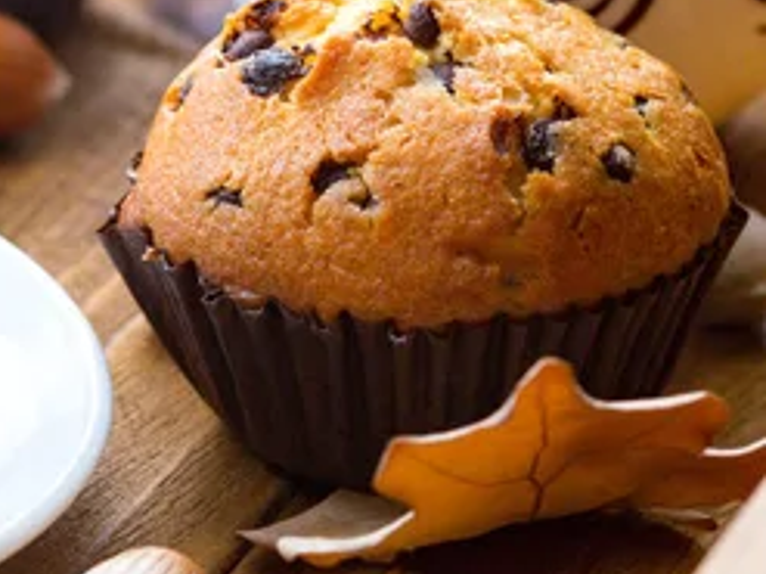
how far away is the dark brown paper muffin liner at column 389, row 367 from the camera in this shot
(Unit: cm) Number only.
51.9
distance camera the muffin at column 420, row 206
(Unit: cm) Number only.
51.3
